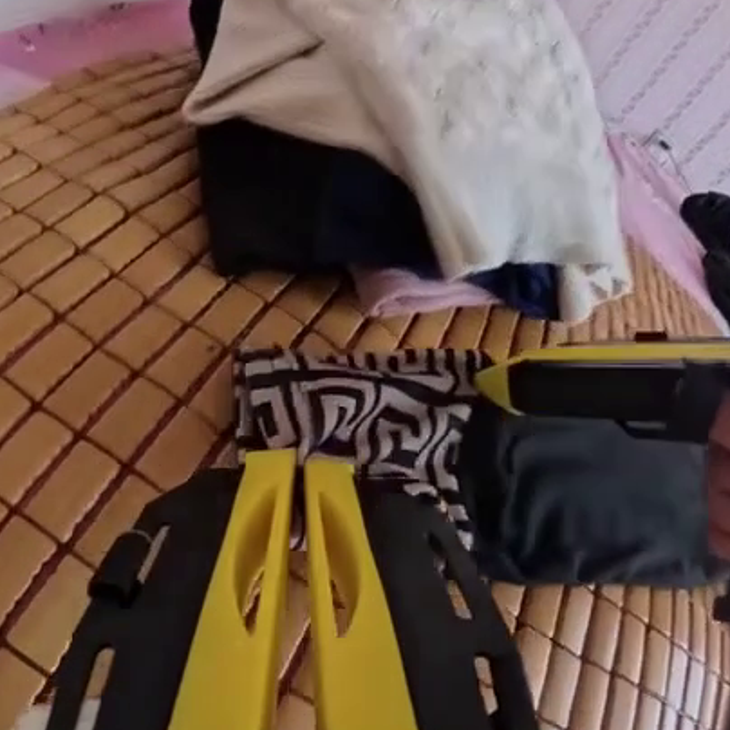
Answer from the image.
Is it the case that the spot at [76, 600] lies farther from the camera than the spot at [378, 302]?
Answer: No
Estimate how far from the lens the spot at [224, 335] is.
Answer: 241 mm
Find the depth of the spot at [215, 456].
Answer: 202 mm
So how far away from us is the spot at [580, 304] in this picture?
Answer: 332 mm
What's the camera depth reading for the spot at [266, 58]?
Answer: 271 mm
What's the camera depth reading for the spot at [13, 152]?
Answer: 257 mm
